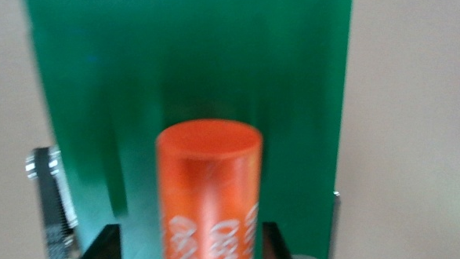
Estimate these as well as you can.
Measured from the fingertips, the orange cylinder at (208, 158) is 7 centimetres away.
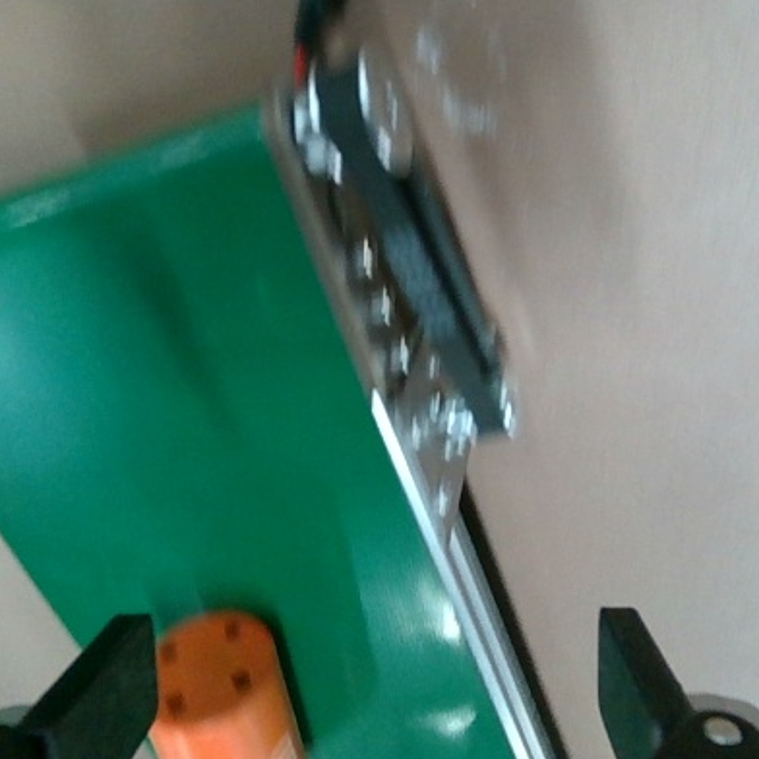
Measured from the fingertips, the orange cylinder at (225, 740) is 9 centimetres away.
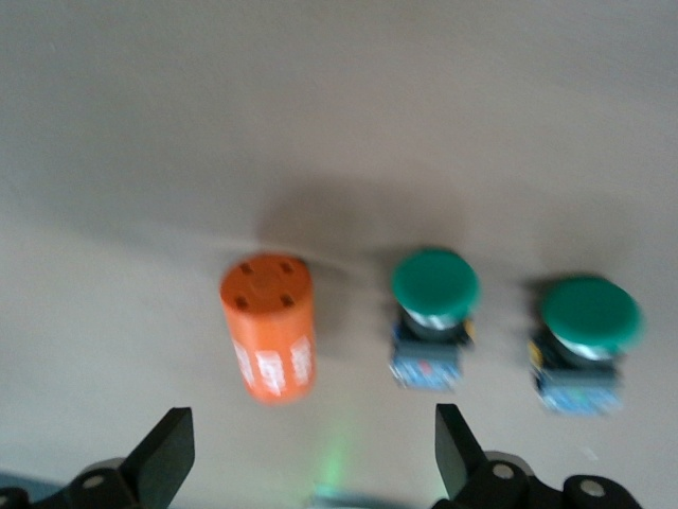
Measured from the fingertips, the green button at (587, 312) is 13 centimetres away.
